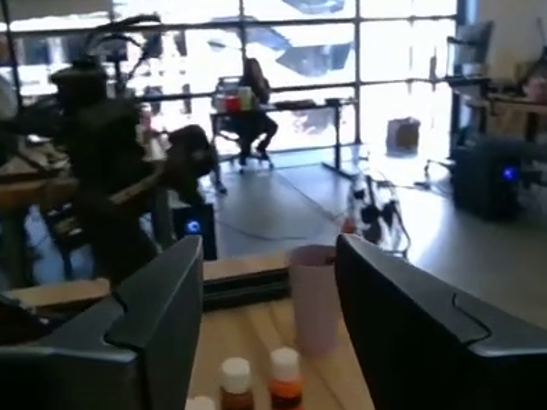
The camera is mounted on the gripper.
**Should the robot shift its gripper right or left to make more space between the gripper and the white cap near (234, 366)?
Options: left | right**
right

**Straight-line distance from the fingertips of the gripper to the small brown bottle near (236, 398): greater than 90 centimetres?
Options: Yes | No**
No

